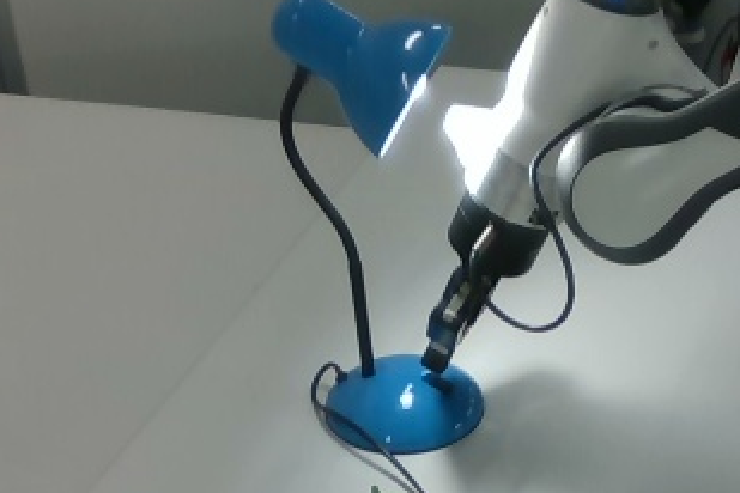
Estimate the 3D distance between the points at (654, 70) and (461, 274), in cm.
22.1
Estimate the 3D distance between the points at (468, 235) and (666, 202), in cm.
21.7
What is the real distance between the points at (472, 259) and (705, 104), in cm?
25.8
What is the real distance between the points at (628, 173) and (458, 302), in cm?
23.6
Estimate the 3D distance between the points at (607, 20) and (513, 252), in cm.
19.8
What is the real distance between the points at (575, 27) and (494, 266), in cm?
20.2
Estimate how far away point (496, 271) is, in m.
1.135
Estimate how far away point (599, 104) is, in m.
1.033
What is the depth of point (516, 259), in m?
1.130
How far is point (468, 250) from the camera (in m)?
1.130
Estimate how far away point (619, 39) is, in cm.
100.2
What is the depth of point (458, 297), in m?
1.149
